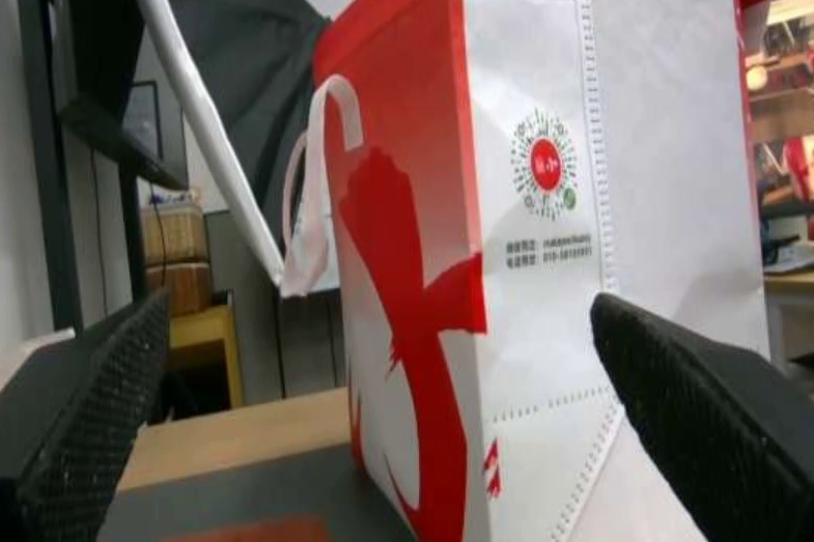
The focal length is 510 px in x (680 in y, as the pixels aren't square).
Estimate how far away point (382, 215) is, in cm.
32.9
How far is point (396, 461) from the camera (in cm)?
35.5
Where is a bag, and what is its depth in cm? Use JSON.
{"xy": [527, 127], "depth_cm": 26.1}
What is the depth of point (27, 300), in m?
0.953
